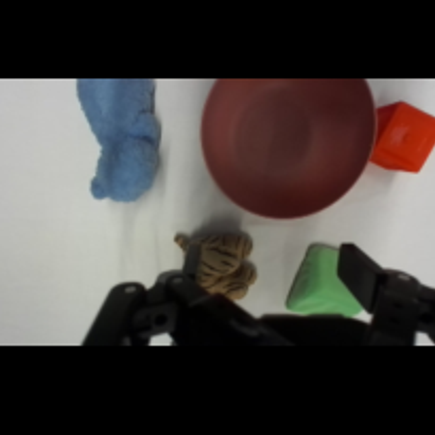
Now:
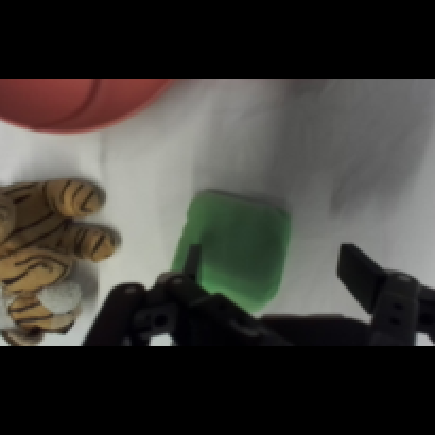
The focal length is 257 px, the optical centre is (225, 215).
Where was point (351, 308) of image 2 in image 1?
hidden
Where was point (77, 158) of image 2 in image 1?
[240, 221]
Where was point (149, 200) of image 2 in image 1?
[280, 248]
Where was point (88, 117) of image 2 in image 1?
[280, 208]
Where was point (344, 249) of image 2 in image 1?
on the gripper
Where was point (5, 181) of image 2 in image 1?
[188, 232]
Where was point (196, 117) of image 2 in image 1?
hidden
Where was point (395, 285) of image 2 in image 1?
on the gripper
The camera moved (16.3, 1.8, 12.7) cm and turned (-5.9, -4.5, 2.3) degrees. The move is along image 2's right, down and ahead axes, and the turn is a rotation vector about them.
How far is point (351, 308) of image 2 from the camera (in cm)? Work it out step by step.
In image 1: hidden, so can't triangulate
Estimated depth ≈ 22.4 cm
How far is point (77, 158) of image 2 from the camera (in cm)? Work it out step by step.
In image 1: (240, 221)
Lens distortion: small
Corrected for the turn = (240, 221) rotated by (5.9, 4.5, -2.3) degrees = (260, 193)
Parallax in x = 260 - 77 = 183 px
Pixels from centre = 260 - 225 = 35 px
Depth = (focal length × move right - pixels from centre × move ahead) / parallax = (257 × 16.3 - 35 × 12.7) / 183 = (4189.1 - 444.5) / 183 = 3744.6 / 183 = 20.5 cm
